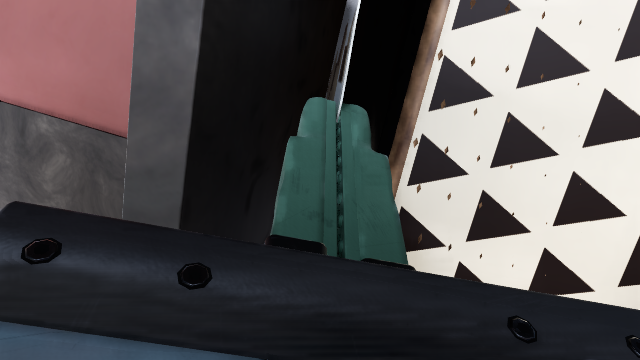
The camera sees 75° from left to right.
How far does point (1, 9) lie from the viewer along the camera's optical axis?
91.0 cm

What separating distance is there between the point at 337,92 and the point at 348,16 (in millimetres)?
39

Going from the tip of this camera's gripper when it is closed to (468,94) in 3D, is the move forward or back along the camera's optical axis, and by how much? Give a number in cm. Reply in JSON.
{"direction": "forward", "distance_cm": 3.8}

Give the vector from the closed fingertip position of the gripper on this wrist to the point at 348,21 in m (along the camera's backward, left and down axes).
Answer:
(-0.008, -0.007, -0.041)

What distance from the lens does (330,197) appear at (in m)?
0.102

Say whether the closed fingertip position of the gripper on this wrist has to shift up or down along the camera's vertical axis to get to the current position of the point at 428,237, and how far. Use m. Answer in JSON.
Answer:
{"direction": "down", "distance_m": 0.048}

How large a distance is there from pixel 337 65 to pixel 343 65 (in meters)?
0.027

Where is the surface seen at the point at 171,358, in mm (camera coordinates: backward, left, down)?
(-49, 17, 21)

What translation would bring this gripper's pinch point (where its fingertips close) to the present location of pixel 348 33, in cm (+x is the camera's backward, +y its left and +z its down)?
(0.5, -0.6, -3.2)

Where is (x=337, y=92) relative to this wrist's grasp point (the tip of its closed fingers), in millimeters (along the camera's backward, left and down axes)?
(2, -2, -12)

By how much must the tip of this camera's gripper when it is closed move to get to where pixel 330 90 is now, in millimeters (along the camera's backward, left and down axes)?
(-37, -1, -21)

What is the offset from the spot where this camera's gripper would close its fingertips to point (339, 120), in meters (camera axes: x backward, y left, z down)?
(0.013, -0.002, 0.000)

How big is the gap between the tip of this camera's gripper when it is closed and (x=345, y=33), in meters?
0.039

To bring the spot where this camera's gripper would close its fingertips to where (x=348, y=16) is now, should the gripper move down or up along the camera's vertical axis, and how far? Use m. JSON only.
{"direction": "up", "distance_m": 0.046}

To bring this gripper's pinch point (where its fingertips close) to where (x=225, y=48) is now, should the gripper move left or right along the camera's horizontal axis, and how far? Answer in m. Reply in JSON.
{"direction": "left", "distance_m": 0.038}

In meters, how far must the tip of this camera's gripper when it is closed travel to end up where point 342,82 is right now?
0.018

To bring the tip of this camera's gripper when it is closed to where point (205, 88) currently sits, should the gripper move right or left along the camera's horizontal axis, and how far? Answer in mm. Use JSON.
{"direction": "left", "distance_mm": 44}

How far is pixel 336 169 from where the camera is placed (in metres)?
0.112

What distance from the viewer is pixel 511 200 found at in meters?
0.192

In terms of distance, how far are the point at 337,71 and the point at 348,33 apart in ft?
0.064
